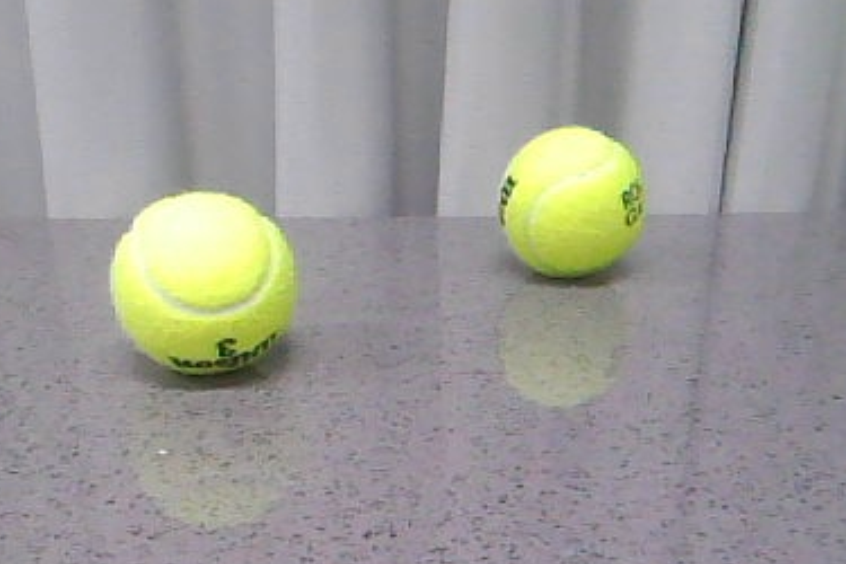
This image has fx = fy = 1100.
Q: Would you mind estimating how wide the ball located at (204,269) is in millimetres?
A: 66 millimetres
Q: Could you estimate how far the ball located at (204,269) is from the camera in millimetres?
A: 384 millimetres
